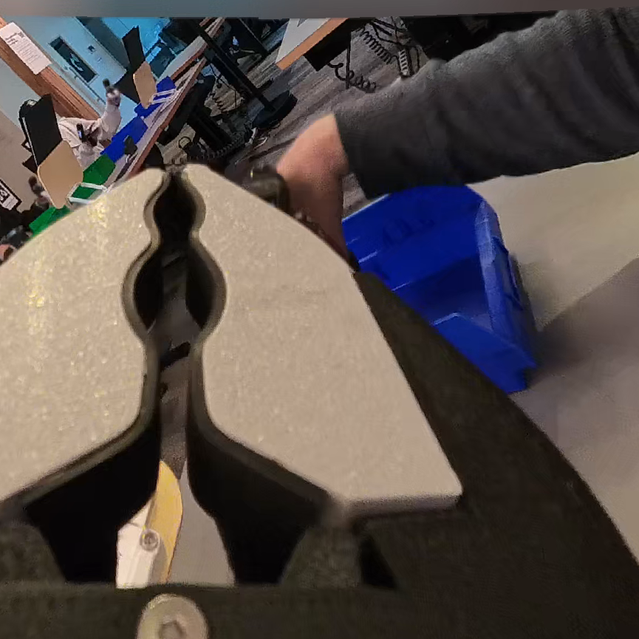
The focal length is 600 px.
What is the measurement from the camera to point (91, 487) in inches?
2.64

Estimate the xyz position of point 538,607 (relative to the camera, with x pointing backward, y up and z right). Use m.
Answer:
(-0.066, -0.025, 0.018)

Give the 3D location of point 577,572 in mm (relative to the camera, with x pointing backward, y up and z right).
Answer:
(-69, -23, 22)

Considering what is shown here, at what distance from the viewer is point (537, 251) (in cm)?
61.9

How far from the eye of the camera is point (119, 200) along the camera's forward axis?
0.103 m

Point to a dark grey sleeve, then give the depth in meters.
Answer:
(582,97), 0.453 meters

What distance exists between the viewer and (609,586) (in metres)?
0.069

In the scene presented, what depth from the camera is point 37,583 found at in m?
0.055

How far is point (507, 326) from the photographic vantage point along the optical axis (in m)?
0.506

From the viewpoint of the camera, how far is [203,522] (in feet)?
2.164

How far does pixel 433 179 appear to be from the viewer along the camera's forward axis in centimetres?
50.7
